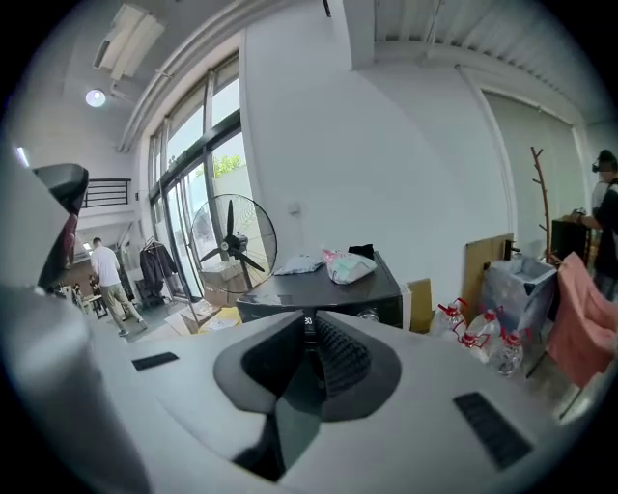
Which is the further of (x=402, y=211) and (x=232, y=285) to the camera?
(x=232, y=285)

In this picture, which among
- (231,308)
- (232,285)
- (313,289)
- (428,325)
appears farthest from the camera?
(232,285)

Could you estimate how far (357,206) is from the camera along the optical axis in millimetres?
1130

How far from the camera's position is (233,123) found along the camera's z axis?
1526 mm

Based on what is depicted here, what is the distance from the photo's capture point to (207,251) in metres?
2.236

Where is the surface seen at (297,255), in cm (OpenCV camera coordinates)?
(-11.5, 11.4, 136.8)

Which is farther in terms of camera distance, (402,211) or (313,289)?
(402,211)

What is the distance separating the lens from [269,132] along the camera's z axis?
118.3 cm

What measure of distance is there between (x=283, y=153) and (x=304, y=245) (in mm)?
868

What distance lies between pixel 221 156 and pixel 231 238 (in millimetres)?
1584

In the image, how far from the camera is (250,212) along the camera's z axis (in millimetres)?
1347

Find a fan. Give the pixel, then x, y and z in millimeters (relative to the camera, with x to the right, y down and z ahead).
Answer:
[231,241], at (-638, -12, 1099)

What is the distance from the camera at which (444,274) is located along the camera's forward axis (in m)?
1.016

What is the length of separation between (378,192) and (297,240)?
802mm

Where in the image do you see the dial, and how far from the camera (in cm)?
(367, 314), 37.1 cm

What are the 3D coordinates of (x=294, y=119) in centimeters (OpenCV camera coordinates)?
(-14.6, -113.5, 109.4)

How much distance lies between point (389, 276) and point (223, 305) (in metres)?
1.753

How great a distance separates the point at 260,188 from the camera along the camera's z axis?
1336 mm

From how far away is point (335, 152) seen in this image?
1.078 m
